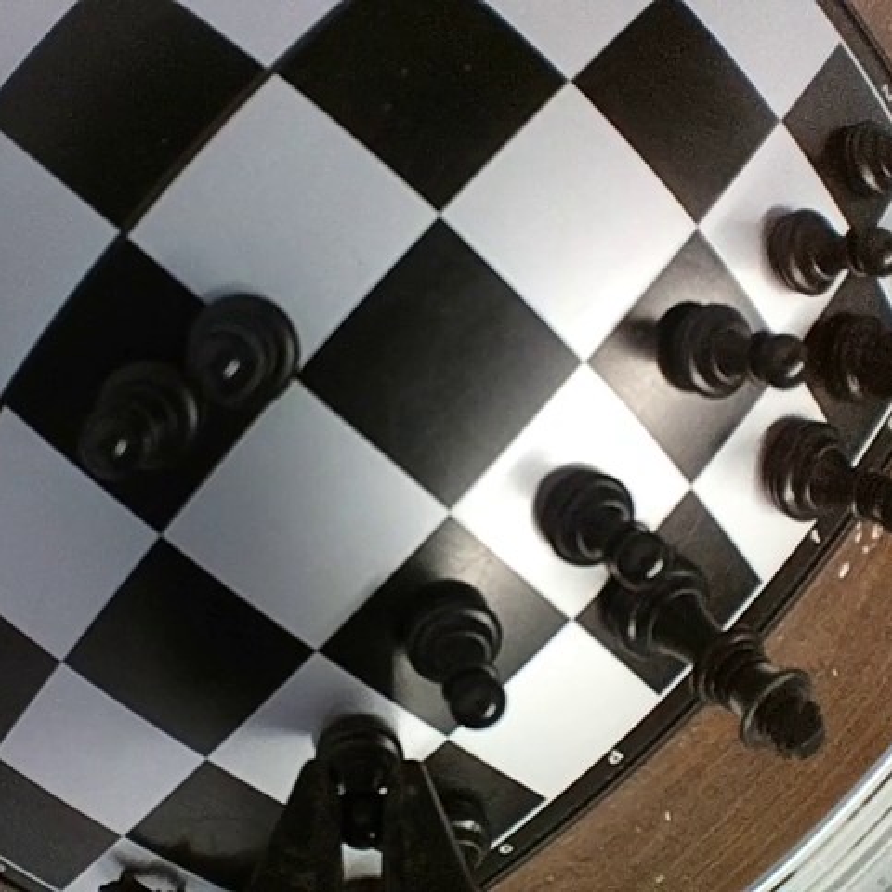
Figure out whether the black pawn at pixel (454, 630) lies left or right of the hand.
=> right
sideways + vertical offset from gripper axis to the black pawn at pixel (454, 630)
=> right: 1.4 cm, up: 2.5 cm
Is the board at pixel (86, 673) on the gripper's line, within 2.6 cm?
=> no
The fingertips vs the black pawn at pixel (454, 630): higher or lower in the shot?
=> lower
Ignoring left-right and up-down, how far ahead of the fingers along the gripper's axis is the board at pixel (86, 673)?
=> about 1.0 cm
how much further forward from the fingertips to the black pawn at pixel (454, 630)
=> about 1.1 cm
